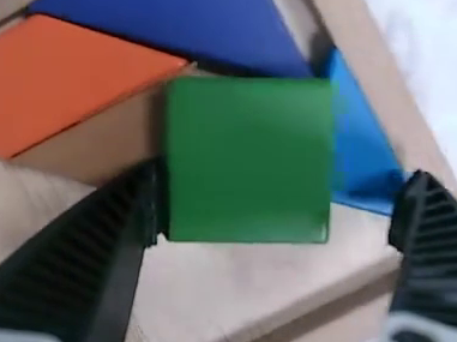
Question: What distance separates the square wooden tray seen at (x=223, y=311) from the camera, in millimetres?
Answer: It's 148 millimetres away.

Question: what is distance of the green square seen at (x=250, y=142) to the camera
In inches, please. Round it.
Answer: 5 inches, roughly.

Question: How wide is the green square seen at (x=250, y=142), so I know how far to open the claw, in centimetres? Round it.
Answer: My estimate is 4 centimetres.

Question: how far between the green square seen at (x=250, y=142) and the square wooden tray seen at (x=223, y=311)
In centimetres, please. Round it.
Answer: Around 5 centimetres.

